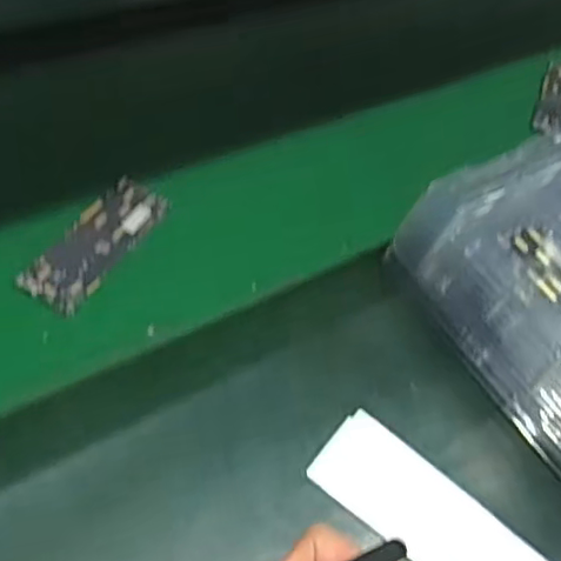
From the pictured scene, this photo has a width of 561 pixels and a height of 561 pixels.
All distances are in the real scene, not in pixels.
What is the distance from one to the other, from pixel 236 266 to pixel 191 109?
0.324 m

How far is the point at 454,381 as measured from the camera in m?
0.474

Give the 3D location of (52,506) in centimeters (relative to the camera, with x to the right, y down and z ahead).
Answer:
(-12.0, 11.9, 35.8)

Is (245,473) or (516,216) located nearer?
(245,473)

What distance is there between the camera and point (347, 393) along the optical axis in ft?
1.476

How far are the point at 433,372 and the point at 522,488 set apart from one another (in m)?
0.088

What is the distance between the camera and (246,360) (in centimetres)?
44.7

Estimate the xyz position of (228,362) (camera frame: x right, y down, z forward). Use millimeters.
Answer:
(-34, 52, 442)

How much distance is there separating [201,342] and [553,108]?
0.459 m

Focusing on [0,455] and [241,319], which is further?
[241,319]

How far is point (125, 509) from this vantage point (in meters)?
0.370

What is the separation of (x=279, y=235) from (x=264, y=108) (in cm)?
33.4

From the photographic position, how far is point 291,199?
1.752 feet

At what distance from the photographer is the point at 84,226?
48.3 centimetres

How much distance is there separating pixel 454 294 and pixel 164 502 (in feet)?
0.761

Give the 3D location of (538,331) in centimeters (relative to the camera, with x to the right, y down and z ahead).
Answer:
(15.3, 3.0, 43.2)

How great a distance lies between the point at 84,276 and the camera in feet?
1.502

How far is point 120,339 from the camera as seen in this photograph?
1.429 ft

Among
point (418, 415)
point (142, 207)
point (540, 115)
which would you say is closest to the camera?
point (418, 415)

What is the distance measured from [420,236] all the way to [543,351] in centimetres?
11.0

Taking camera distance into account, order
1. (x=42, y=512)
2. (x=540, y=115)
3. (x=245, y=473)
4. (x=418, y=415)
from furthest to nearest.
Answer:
1. (x=540, y=115)
2. (x=418, y=415)
3. (x=245, y=473)
4. (x=42, y=512)

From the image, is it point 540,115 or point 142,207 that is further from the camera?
point 540,115

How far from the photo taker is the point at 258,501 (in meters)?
0.394
